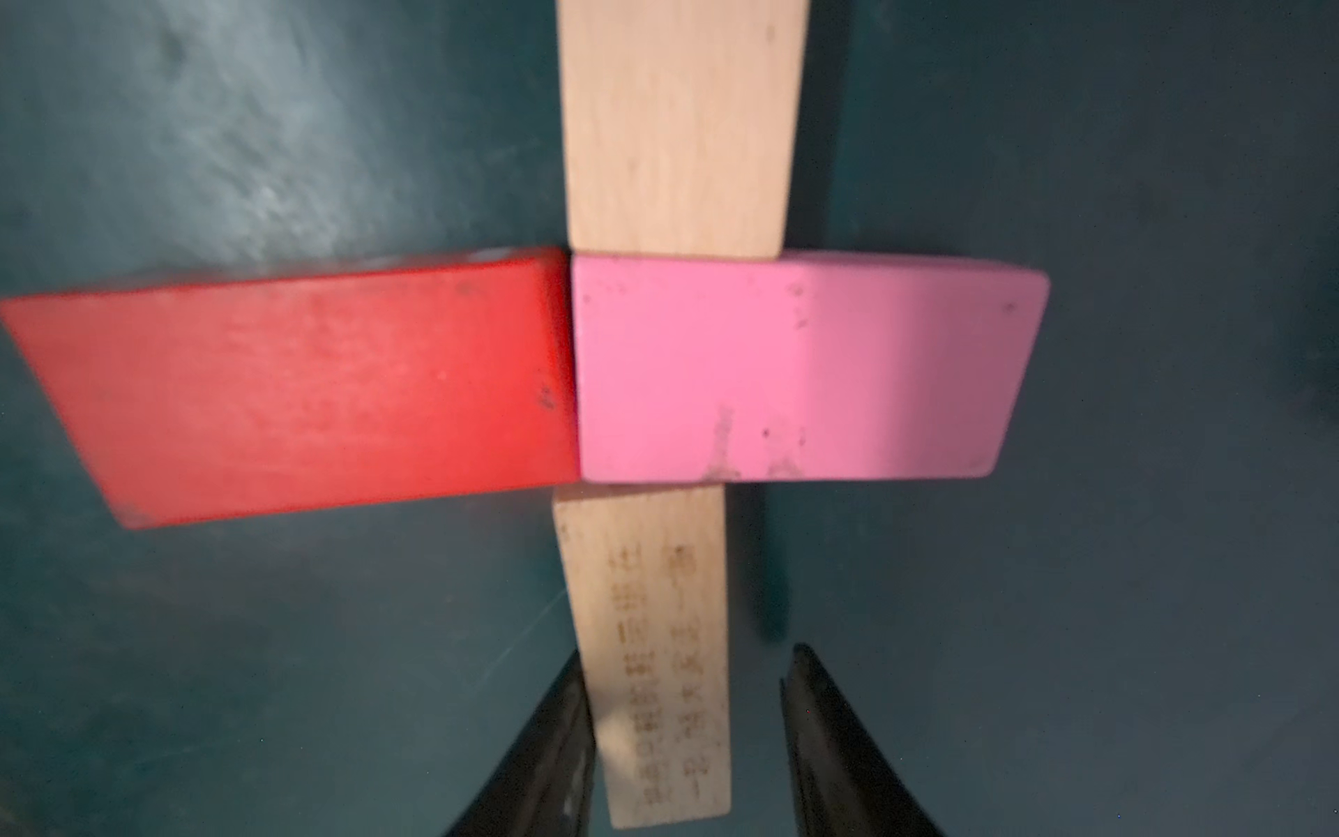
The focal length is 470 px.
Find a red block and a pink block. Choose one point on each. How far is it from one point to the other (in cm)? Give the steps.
Red block: at (258, 396), depth ~ 5.7 cm
Pink block: at (811, 364), depth ~ 6.2 cm
Gap in the image plane ~ 6.9 cm
Depth gap = 6.2 - 5.7 = 0.5 cm
Distance = sqrt(gap in the image plane**2 + depth gap**2) = sqrt(6.9**2 + 0.5**2) = 6.9 cm
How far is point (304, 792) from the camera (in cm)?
10.6
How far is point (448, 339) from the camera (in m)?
0.058
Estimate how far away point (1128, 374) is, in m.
0.090
